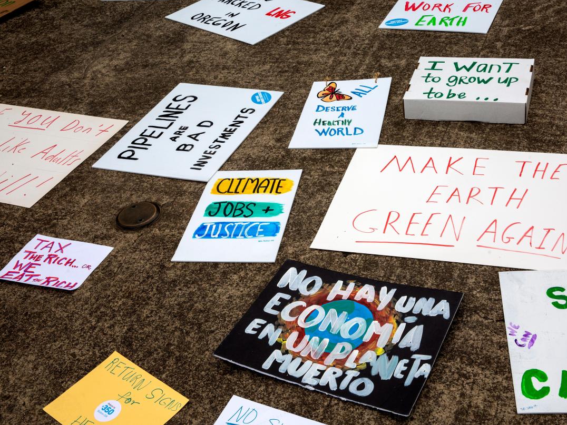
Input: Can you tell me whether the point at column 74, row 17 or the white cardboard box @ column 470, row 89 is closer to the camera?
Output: the white cardboard box @ column 470, row 89
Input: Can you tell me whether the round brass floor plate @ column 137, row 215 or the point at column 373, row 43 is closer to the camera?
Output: the round brass floor plate @ column 137, row 215
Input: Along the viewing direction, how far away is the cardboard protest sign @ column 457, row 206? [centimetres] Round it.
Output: approximately 248 centimetres
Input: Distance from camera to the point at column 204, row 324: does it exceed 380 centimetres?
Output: no
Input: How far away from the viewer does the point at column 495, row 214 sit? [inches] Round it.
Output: approximately 96 inches
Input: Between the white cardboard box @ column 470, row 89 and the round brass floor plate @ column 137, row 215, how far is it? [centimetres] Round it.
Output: approximately 108 centimetres
